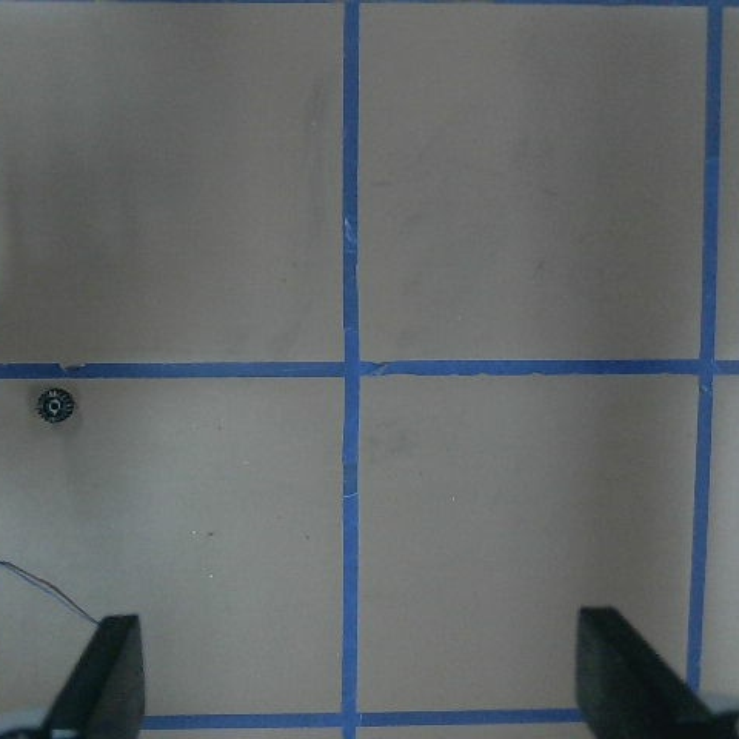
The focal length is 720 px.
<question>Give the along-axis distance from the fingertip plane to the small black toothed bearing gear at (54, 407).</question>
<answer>About 30.6 cm, forward only.</answer>
